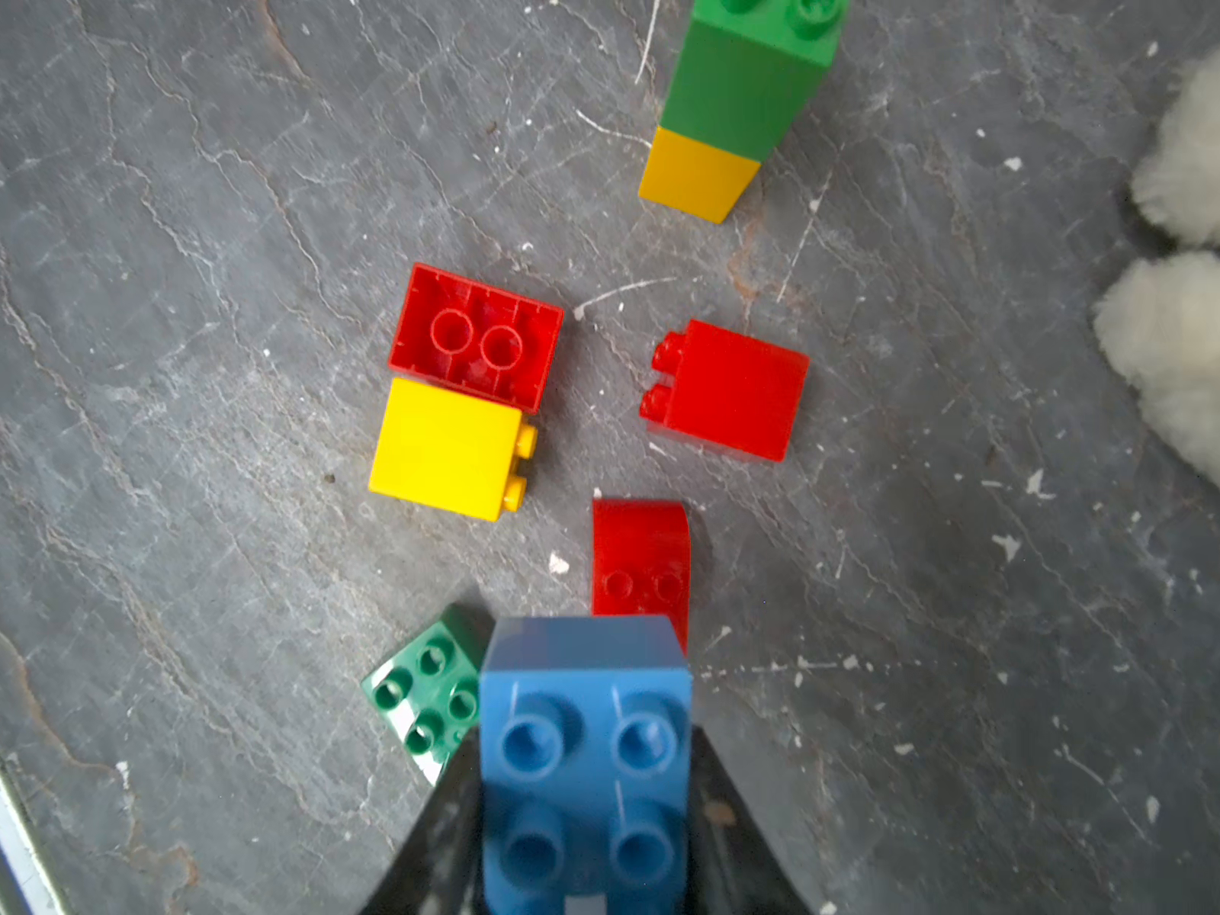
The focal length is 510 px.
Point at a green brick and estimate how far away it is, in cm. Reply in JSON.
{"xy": [755, 62], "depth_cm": 11.2}
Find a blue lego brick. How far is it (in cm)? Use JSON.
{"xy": [582, 681], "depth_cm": 7.4}
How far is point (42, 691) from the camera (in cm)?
17.2
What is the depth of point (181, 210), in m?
0.174
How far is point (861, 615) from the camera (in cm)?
18.9
